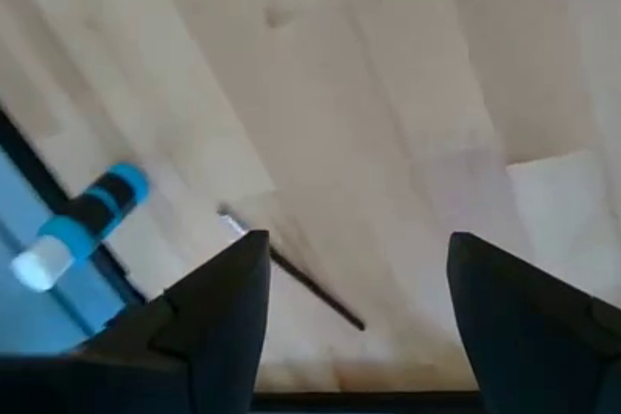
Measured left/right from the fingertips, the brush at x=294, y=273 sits 2.7 cm left.
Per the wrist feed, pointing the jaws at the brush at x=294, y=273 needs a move down.
